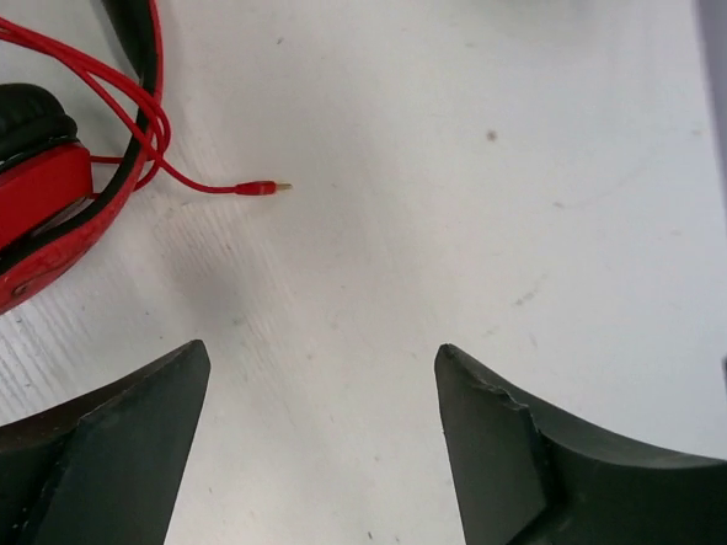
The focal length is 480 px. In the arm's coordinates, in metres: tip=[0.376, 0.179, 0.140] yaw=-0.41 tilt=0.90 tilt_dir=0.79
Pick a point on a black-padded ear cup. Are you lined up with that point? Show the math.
Black-padded ear cup: at (0, 122)
Spot straight below the gripper: (237, 319)
Gap right in the picture ≈ -0.090 m
Gap up in the picture ≈ 0.071 m
Picture right, in the arm's axes = (cos(yaw), sin(yaw)) = (cos(-0.41), sin(-0.41)) = (0.917, -0.399)
Picture up, in the arm's axes = (-sin(yaw), cos(yaw)) = (0.399, 0.917)
Move = gap right × picture right + gap up × picture up = -0.090 × (0.917, -0.399) + 0.071 × (0.399, 0.917) = (-0.054, 0.101) m
New position = tip + move = (0.376, 0.179) + (-0.054, 0.101) = (0.322, 0.280) m
Length of the move = √((-0.054)² + 0.101²) = 0.115 m
Lined up (within 0.02 m)? 0.115 ≥ 0.02, so no
